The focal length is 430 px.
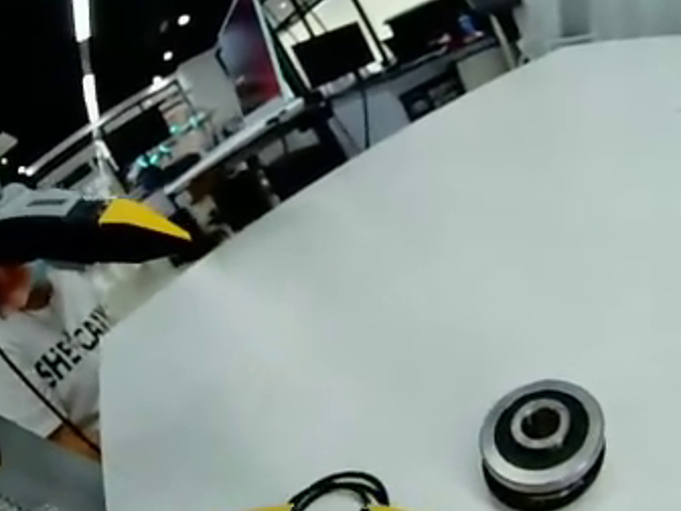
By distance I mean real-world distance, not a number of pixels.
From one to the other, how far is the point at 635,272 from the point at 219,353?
27.3 centimetres

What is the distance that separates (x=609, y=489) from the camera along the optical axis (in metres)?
0.100

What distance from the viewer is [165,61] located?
4492 mm

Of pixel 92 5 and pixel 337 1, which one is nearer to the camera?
pixel 92 5

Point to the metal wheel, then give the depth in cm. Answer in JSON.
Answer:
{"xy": [546, 441], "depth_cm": 10.9}

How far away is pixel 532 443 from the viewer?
0.111 meters

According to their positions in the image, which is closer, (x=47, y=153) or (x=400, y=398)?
(x=400, y=398)

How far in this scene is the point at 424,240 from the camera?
0.309 metres

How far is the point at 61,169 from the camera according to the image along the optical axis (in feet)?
13.919

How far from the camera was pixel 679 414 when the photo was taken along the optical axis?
0.106 m

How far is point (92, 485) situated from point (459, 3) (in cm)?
322.2

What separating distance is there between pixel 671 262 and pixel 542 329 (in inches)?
3.23

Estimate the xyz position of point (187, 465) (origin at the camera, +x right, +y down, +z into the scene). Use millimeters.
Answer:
(-83, 113, 202)

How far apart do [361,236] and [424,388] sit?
0.205m

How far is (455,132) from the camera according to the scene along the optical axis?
54.5cm

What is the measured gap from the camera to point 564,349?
0.528ft

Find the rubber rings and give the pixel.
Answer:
(329, 509)

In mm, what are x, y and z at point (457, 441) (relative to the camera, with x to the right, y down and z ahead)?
(45, 70, 148)

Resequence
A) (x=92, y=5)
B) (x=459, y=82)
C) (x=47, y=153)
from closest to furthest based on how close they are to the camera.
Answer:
(x=459, y=82), (x=92, y=5), (x=47, y=153)
